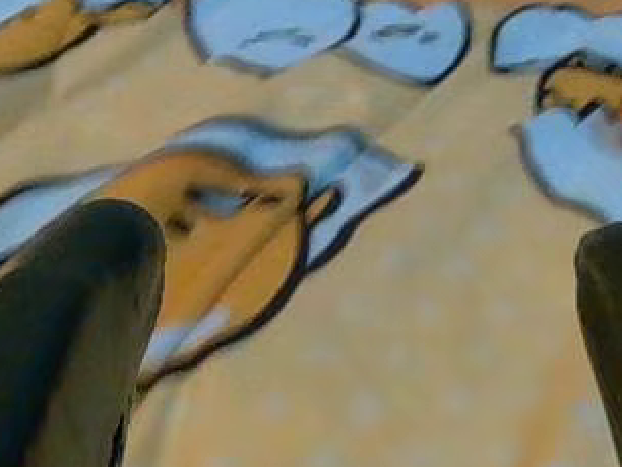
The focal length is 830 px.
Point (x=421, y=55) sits 458 millimetres from the camera.
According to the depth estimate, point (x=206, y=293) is 297 millimetres from the camera.
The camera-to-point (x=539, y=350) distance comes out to 299 millimetres.
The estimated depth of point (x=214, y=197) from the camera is 335 millimetres.
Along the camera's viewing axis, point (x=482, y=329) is 303 millimetres out.
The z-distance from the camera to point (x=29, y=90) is 387 millimetres.
